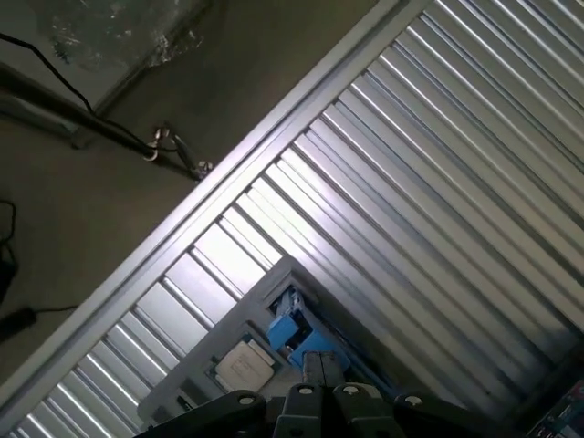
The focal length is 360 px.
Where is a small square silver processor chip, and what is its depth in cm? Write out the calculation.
Position in the image: (244, 365)
Opposite edges: (225, 389), (264, 350)
Size in the image = sqrt((264 - 225)^2 + (389 - 350)^2) = 55 px
Actual size ≈ 4.9 cm
Distance = focal length * actual size / size in the image = 360 * 4.9 / 55 = 32.1 cm
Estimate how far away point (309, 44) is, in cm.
117.2
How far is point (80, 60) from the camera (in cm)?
107.0
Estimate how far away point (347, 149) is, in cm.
34.6
